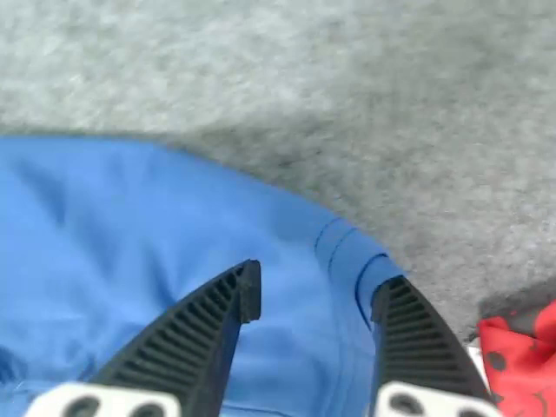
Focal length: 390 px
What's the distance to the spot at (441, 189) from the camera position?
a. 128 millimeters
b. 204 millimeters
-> b
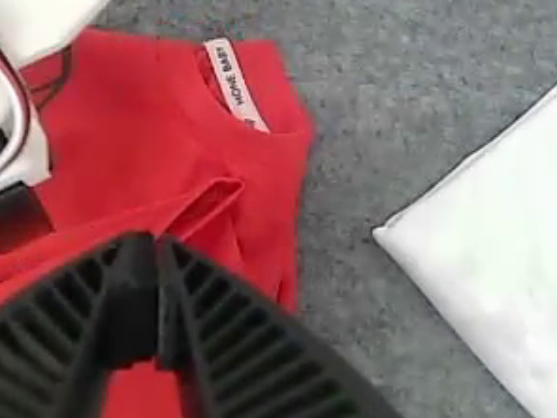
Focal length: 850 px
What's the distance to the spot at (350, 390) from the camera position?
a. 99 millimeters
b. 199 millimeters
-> a
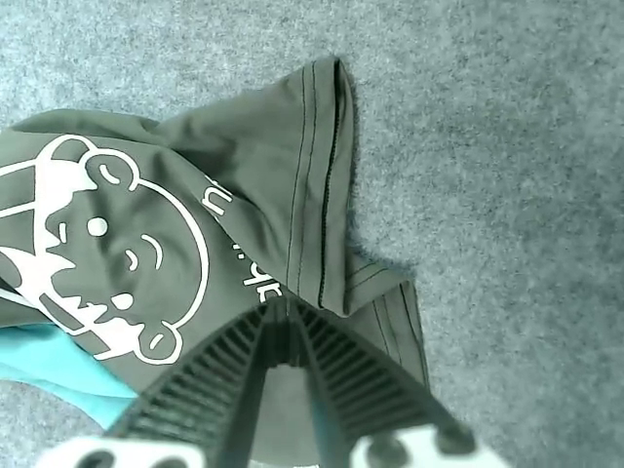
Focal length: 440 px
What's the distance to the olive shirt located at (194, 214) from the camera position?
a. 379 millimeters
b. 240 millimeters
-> b
